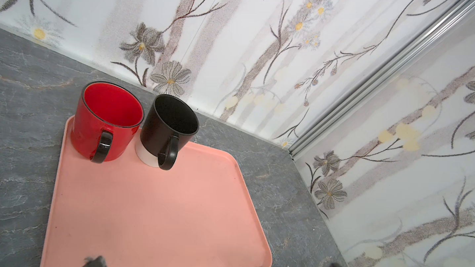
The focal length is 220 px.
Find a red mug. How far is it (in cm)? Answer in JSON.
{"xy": [95, 134], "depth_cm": 30.6}
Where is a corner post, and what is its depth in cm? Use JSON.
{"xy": [404, 56], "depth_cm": 70.4}
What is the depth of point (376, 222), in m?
0.677
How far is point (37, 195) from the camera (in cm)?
27.6
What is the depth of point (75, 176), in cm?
31.4
